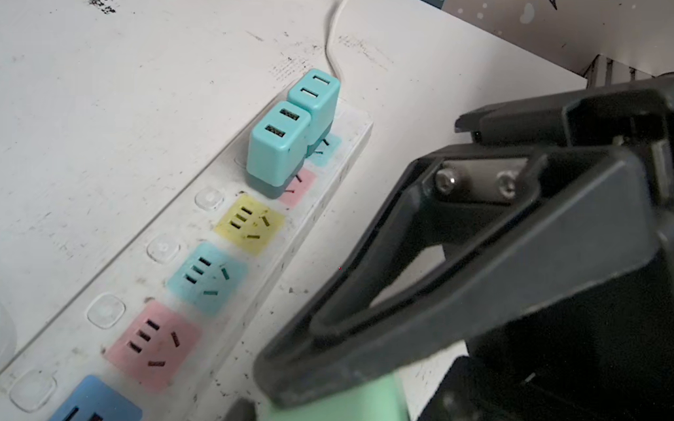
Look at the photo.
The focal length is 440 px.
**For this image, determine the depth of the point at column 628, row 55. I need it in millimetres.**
548

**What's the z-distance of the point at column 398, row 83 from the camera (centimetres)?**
44.7

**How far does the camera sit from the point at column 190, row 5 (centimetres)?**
45.6

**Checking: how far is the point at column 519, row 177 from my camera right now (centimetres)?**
9.8

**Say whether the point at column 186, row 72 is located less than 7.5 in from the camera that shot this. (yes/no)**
No.

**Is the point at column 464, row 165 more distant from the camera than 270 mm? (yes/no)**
No.

